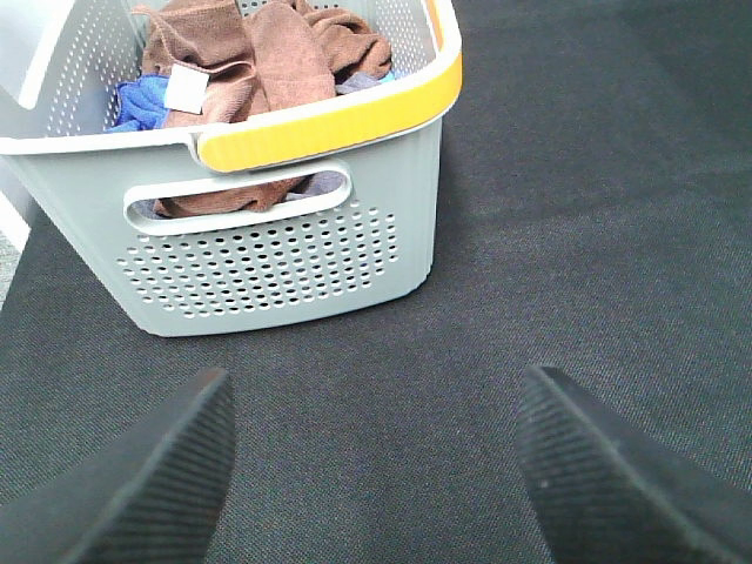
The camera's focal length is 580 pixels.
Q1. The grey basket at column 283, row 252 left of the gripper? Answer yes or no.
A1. yes

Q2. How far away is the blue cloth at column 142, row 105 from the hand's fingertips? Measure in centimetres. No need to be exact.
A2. My estimate: 44 centimetres.

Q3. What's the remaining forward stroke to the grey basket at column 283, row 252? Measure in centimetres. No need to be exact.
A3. The grey basket at column 283, row 252 is 24 centimetres ahead.

